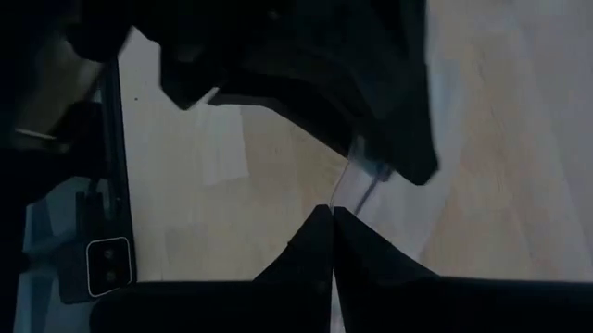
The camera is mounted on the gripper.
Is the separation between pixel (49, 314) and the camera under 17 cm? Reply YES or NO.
NO
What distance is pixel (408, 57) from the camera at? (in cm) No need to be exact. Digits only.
9
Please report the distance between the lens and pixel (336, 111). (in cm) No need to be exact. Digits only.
12
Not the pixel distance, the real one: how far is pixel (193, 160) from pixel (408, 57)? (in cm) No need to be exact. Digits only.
23
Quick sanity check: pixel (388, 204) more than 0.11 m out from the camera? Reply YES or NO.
YES
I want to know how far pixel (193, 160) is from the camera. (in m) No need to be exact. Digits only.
0.28
